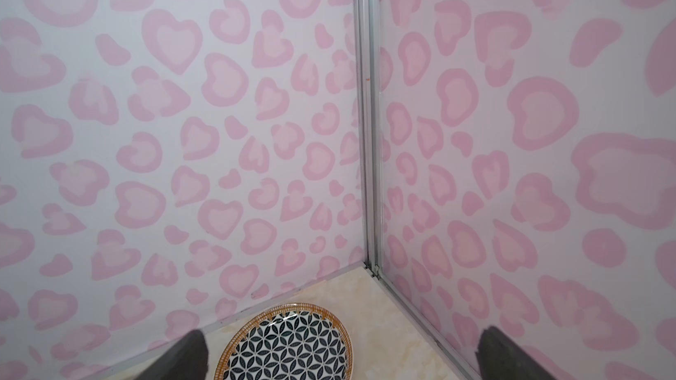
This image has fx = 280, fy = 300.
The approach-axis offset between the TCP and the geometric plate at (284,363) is 21 cm.
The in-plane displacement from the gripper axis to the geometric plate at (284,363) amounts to 9 cm left and 33 cm down.
